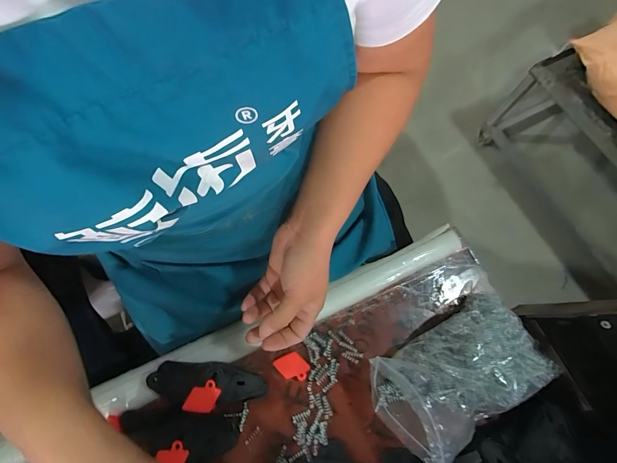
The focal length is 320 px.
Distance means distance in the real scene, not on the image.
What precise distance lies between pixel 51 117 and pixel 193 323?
12.31 inches

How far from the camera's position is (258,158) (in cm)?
24.1

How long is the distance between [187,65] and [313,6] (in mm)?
70

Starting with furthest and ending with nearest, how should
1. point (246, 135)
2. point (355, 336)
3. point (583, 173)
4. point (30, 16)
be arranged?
point (583, 173)
point (355, 336)
point (246, 135)
point (30, 16)

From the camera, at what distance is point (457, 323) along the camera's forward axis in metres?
0.394

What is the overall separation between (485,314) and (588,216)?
1174mm

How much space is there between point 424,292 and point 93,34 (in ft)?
1.412

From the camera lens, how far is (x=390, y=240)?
1.515ft

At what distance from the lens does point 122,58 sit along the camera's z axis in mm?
141

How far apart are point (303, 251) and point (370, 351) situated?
0.626 feet

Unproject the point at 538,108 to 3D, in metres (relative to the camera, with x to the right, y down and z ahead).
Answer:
(0.841, -0.450, 1.204)

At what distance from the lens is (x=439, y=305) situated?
438 millimetres

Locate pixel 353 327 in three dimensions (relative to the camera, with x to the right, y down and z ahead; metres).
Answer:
(0.057, 0.123, 0.420)

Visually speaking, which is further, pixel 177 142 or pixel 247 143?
pixel 247 143

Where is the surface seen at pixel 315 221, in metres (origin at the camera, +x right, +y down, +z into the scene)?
(0.006, -0.010, 0.312)

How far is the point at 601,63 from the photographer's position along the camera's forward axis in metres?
0.935

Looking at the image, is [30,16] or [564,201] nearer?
[30,16]

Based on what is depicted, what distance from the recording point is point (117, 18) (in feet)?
0.423

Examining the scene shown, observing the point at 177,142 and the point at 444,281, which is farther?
the point at 444,281

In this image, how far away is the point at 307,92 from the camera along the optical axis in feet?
0.683

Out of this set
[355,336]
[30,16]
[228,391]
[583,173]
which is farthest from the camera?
[583,173]

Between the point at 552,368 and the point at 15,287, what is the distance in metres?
0.568

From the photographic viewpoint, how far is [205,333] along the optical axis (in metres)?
0.413
